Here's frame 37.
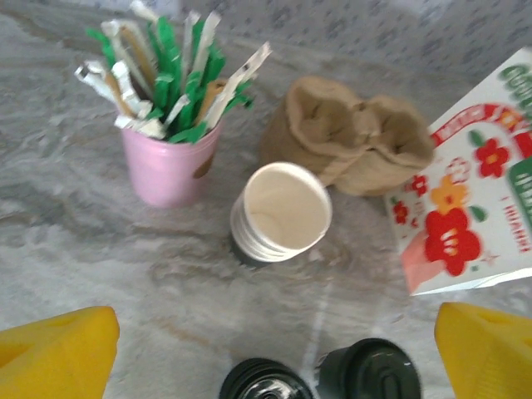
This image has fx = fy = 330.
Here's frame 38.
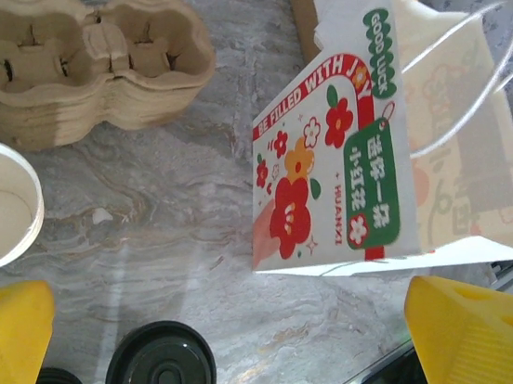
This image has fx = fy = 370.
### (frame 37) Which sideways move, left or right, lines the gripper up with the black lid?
right

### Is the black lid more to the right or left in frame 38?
left

